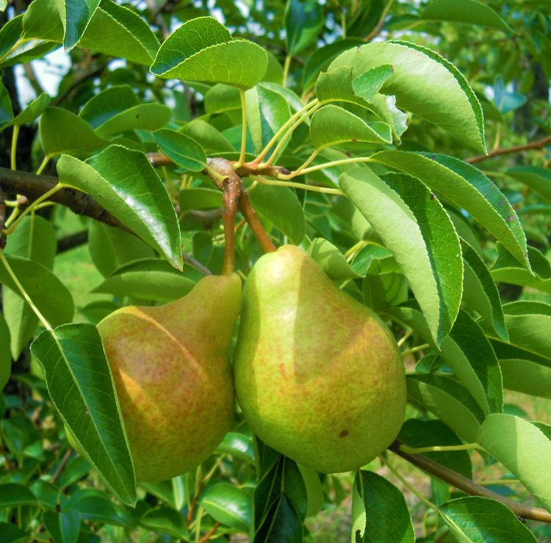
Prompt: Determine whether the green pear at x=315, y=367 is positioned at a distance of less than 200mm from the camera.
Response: No

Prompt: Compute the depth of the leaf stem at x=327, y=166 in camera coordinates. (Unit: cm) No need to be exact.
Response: 43cm

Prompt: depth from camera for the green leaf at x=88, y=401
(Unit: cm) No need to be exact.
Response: 41cm

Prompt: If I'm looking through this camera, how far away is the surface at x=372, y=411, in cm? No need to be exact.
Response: 41cm

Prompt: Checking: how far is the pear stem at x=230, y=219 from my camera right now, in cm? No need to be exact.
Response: 43cm

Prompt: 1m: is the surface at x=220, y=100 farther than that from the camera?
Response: No

